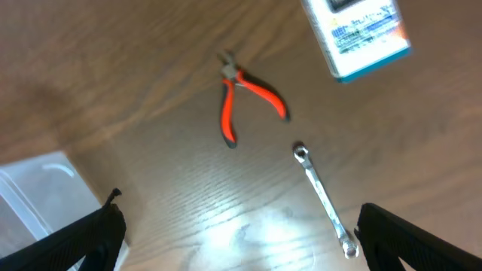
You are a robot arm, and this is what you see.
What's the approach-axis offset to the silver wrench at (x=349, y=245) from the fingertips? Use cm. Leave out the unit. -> 16.0
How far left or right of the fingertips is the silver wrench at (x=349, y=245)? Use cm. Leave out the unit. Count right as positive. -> 14.5
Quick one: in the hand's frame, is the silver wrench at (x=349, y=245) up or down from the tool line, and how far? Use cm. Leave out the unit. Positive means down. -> 19.5
